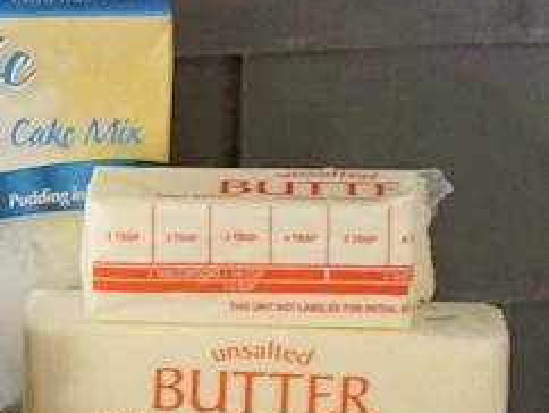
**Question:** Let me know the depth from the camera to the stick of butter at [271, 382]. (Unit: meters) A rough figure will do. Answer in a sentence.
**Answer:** The stick of butter at [271, 382] sits 0.91 m from the camera.

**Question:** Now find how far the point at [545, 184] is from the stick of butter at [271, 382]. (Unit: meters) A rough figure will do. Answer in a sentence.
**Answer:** Between the stick of butter at [271, 382] and the point at [545, 184], the distance is 0.18 m.

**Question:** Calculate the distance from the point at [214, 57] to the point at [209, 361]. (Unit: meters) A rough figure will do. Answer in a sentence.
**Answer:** The segment joining the point at [214, 57] and the point at [209, 361] has a length of 0.14 m.

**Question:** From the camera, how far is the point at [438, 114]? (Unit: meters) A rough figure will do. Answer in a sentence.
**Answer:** The camera depth at the point at [438, 114] is 1.03 m.

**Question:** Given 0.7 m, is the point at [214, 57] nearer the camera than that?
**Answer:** no

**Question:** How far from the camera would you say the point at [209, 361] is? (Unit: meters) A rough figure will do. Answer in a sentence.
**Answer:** Seen from the camera, the point at [209, 361] lies at a depth of 0.91 m.

